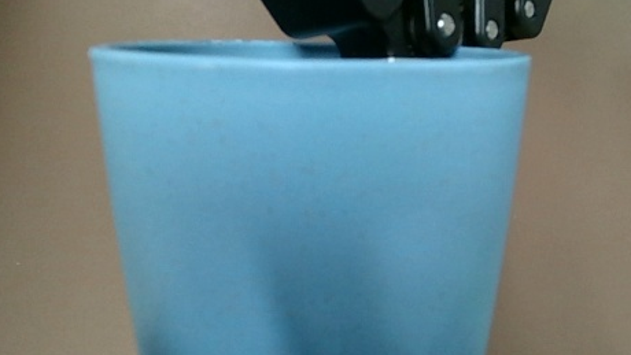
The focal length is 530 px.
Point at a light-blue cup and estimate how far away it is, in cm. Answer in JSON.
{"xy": [312, 199], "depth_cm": 7.3}
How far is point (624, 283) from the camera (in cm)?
52.6
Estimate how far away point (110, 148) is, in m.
0.083
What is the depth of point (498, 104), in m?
0.083
